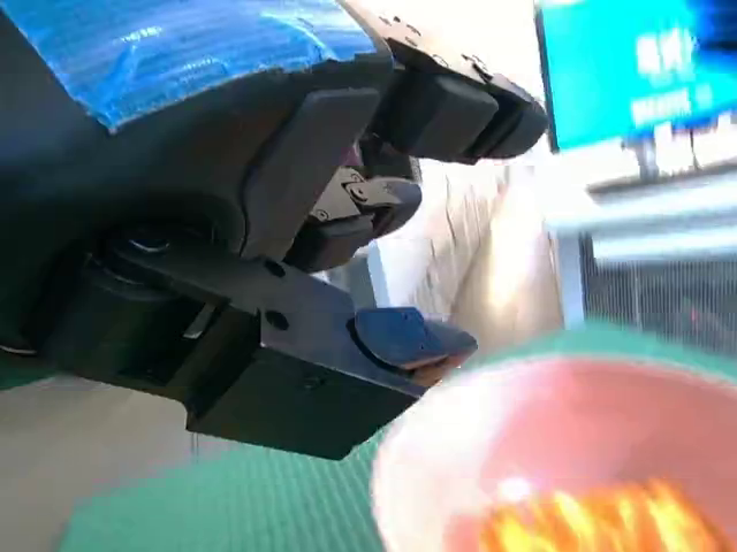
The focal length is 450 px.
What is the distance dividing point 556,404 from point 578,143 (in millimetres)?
945

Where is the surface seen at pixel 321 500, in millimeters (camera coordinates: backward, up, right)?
(-340, -168, -34)

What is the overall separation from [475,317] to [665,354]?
1.90m

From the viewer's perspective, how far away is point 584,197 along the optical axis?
1.04m

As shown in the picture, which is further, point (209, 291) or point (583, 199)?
point (583, 199)

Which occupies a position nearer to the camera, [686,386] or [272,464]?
[686,386]

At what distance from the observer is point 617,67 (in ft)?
3.31

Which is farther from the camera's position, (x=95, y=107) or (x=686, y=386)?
(x=686, y=386)

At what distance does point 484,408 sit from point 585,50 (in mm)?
1028

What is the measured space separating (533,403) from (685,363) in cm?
23.8

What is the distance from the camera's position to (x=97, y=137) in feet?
0.17

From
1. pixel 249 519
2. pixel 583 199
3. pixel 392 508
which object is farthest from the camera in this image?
pixel 583 199

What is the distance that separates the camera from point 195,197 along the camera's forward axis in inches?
2.46

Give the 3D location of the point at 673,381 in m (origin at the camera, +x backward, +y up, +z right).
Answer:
(-0.250, -0.057, 0.171)

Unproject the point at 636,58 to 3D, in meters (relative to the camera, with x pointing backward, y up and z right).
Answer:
(-1.000, 0.495, 0.603)

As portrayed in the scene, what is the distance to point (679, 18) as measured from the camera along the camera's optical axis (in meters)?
0.97

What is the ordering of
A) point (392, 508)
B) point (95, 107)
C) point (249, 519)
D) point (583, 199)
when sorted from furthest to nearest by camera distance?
point (583, 199) > point (249, 519) > point (392, 508) > point (95, 107)

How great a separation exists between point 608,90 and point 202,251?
1.19 meters

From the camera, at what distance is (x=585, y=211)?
0.99 m

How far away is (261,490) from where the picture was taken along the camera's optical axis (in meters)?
0.36

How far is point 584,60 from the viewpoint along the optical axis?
101.0 centimetres

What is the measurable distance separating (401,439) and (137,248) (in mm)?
205

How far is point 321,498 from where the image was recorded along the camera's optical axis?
1.125 feet
